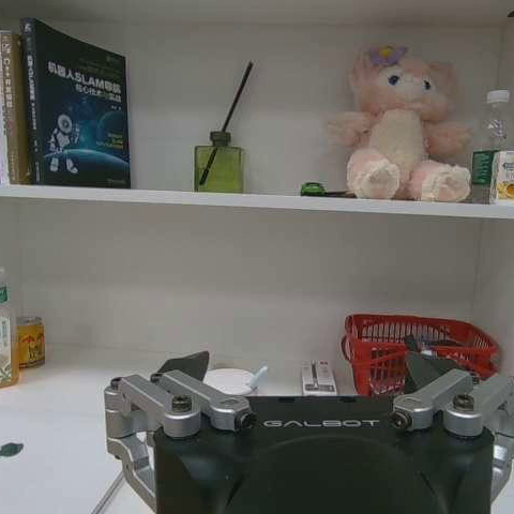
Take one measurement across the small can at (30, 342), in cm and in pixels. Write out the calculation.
True size: about 9.2 cm
Edges: (29, 316), (32, 367)
Size in pixels = sqrt((32 - 29)^2 + (367 - 316)^2) = 51 px
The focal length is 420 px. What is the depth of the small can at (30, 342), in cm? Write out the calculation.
Distance from the camera = focal length * true size / size in pixels = 420 * 9.2 / 51 = 75.8 cm
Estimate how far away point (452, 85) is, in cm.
72.1
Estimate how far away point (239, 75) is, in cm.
78.2
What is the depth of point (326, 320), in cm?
84.0
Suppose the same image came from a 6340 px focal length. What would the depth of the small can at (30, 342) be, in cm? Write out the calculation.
Distance from the camera = focal length * true size / size in pixels = 6340 * 9.2 / 51 = 1143.7 cm
